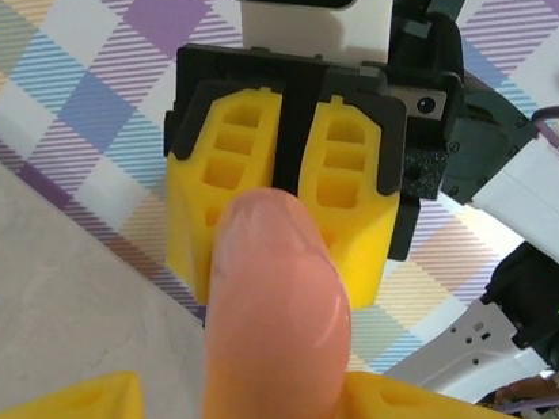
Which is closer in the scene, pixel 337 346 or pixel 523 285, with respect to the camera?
pixel 337 346

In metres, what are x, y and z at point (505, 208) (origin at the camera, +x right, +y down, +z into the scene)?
(0.136, -0.001, 0.334)

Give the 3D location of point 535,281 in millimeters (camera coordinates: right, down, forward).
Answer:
(209, 59, 456)

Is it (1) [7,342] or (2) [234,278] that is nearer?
(2) [234,278]

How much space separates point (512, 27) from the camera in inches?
26.67

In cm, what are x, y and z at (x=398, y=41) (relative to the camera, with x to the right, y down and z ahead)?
(5.5, -7.9, 25.3)

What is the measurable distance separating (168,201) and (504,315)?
0.400 metres

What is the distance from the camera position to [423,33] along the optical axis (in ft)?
0.818

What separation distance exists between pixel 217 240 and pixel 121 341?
22.80 inches

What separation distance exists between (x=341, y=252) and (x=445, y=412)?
0.052 m

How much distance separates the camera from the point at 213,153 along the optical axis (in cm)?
13.9

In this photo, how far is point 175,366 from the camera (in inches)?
26.02

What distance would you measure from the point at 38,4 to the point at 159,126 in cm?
23.6

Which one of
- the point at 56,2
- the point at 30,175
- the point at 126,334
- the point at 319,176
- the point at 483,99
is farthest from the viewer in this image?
the point at 30,175

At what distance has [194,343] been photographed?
72.1cm

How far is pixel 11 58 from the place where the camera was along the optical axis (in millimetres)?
734

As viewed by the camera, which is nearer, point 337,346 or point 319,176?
point 337,346

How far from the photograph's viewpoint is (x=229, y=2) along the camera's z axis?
0.691 meters

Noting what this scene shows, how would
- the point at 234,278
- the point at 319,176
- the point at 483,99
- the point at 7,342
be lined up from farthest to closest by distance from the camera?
1. the point at 7,342
2. the point at 483,99
3. the point at 319,176
4. the point at 234,278

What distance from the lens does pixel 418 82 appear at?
18.5 centimetres

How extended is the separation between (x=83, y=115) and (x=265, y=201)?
0.730 metres

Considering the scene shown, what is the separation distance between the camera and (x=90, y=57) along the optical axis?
726 mm

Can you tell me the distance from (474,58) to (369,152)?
0.618m
